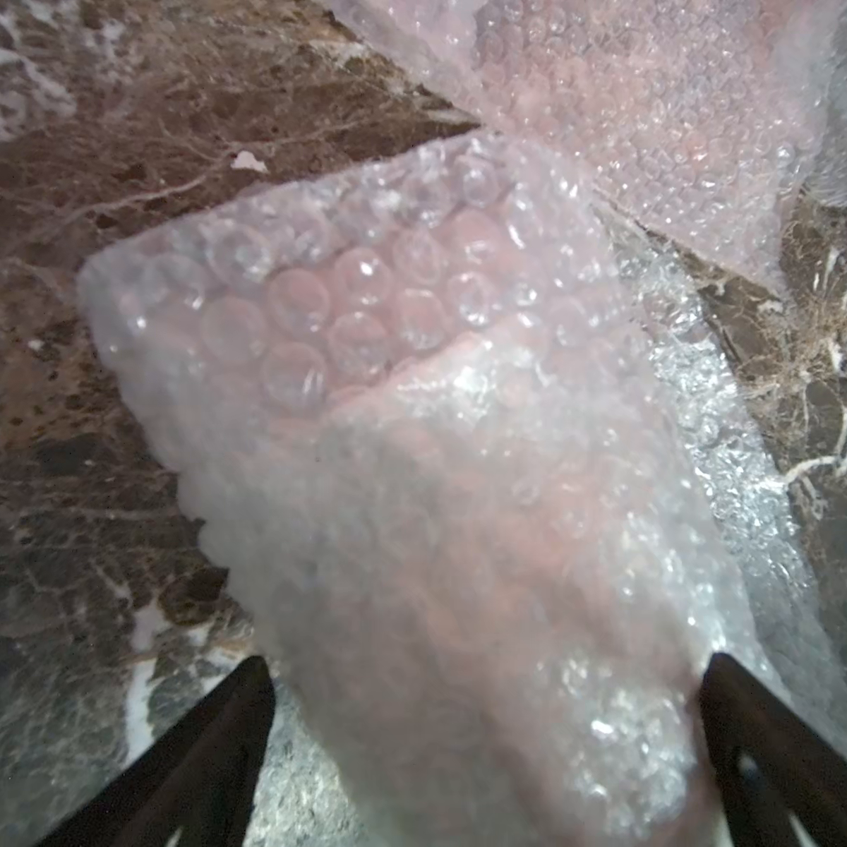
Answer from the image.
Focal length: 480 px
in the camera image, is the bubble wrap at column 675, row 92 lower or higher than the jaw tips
higher
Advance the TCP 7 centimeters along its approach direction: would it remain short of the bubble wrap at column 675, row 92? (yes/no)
yes
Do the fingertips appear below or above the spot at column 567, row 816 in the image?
above
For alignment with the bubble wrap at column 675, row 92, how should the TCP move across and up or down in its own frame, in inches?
right: 3.1, up: 4.3
